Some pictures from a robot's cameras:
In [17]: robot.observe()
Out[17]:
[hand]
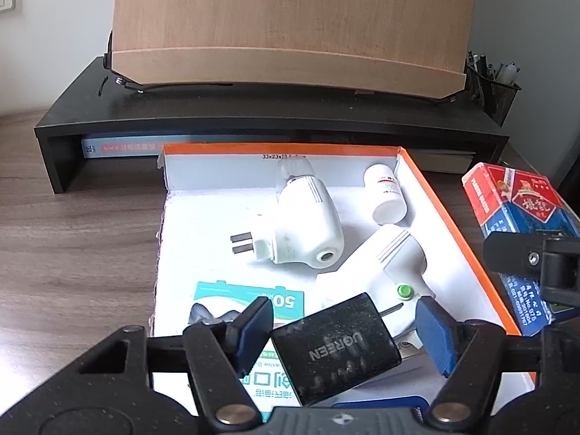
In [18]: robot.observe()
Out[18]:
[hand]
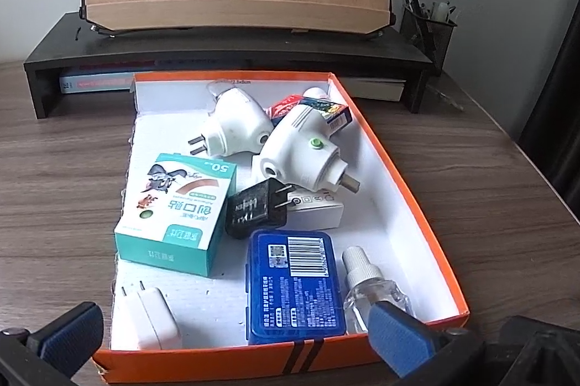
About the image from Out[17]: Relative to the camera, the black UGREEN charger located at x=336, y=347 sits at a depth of twelve centimetres.
